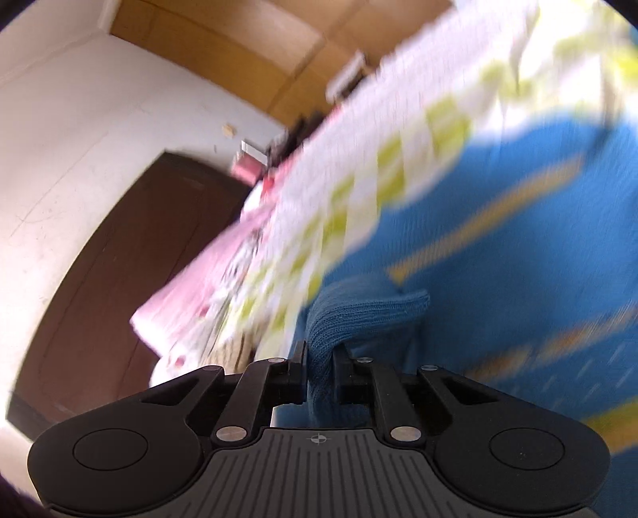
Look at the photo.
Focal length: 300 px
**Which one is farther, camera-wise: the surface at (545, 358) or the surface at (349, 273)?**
the surface at (349, 273)

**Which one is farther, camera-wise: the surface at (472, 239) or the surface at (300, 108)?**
the surface at (300, 108)

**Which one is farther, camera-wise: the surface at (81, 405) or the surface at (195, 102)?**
the surface at (195, 102)

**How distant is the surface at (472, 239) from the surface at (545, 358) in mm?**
about 109mm

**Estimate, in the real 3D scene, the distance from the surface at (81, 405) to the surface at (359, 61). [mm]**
about 2212mm

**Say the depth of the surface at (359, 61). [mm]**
about 1480mm

